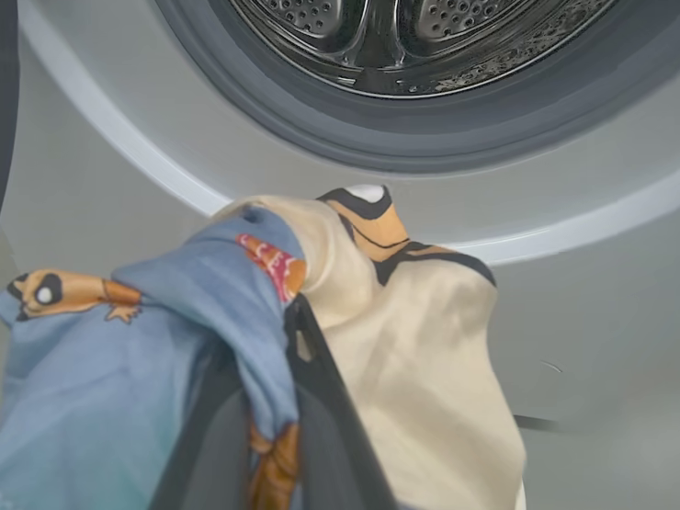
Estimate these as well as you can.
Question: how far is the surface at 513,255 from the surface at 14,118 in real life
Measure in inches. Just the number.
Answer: 12.8

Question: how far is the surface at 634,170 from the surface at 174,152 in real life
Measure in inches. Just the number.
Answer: 11.6

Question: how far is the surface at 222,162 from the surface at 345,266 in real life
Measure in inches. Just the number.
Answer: 8.8

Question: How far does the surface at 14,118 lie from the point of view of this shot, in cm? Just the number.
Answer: 20.0

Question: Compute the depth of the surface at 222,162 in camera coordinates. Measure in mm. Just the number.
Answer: 302

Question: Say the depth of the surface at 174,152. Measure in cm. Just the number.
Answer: 29.3

